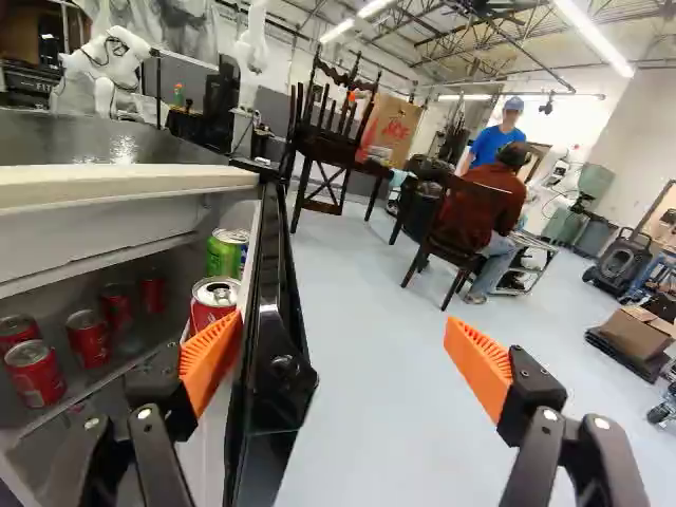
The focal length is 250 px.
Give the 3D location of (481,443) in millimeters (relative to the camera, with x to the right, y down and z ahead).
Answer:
(543, 731, 1020)

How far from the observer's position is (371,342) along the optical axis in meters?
1.359

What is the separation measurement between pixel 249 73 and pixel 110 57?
3.218 ft

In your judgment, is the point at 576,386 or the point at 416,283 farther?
the point at 416,283

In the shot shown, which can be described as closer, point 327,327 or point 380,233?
point 327,327

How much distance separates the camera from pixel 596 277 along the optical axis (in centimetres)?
366.6

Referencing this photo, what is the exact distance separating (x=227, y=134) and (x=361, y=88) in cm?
123.8

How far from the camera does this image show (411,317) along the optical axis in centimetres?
168.9

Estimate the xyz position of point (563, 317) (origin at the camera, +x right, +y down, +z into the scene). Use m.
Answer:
(2.077, 0.513, 2.408)

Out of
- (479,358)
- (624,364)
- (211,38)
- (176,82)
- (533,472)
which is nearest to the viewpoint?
(533,472)

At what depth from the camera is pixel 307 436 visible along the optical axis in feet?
2.814

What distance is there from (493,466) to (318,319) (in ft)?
3.193

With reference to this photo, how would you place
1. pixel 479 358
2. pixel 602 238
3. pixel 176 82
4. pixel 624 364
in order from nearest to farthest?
1. pixel 479 358
2. pixel 624 364
3. pixel 176 82
4. pixel 602 238

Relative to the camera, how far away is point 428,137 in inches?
271.94

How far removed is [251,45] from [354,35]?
20.250ft

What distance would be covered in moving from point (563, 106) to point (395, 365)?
6968mm

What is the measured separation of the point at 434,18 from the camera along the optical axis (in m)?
5.237

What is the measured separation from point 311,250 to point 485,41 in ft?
21.163

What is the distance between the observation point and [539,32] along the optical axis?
462.3 cm

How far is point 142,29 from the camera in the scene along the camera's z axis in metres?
2.471

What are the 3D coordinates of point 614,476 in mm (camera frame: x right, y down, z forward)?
(88, 70, 78)

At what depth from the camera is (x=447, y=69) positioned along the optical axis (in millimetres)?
6436

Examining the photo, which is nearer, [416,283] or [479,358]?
[479,358]
